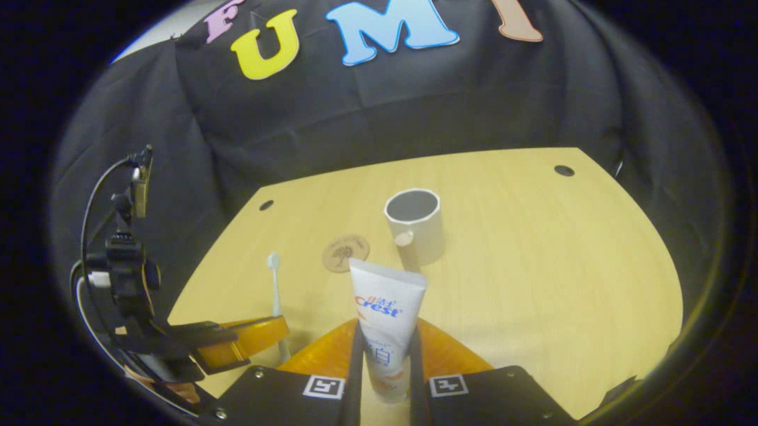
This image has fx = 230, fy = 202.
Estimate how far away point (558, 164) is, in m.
0.433
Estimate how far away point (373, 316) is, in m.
0.106
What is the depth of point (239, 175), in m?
0.938
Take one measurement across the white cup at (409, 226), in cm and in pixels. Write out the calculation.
Physical size ≈ 6.3 cm
Edge pixels: (390, 228), (441, 224)
Apparent size = √((441 - 390)² + (228 - 224)²) = 51 px
